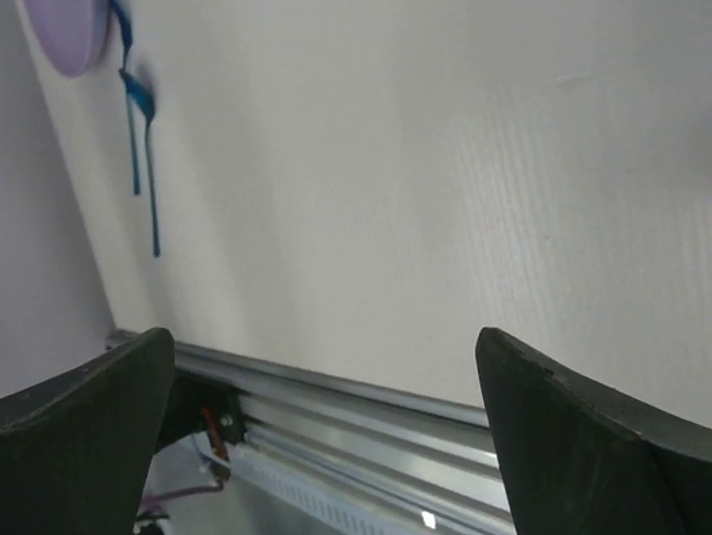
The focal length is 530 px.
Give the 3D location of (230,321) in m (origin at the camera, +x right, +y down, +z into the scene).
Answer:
(-0.123, 0.053, 0.516)

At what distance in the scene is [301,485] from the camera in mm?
502

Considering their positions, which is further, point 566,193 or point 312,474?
point 312,474

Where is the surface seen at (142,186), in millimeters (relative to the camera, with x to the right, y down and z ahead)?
(-232, -89, 567)

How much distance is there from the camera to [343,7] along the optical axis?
0.300 meters

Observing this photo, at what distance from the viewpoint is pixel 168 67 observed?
456 millimetres

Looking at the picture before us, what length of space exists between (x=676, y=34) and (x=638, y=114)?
0.030 m

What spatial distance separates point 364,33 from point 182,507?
0.754 meters

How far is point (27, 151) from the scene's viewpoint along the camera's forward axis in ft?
2.505

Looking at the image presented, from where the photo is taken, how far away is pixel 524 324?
281 mm

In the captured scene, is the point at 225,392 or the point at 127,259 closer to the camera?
the point at 225,392

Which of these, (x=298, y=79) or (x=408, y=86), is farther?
(x=298, y=79)

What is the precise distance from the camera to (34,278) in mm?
774

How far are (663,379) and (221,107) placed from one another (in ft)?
1.152

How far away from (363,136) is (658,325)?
186 millimetres

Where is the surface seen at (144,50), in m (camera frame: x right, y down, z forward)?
(-0.196, -0.201, 0.479)

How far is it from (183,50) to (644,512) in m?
0.456

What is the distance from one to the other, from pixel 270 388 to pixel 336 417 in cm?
9.1

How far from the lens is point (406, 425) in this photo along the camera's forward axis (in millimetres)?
376

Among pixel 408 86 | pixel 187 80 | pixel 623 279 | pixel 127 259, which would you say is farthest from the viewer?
pixel 127 259

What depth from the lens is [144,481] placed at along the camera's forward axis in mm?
123

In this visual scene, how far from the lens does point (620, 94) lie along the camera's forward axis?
0.215 meters

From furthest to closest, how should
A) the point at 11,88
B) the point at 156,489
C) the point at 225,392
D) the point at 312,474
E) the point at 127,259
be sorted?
the point at 156,489, the point at 11,88, the point at 127,259, the point at 225,392, the point at 312,474
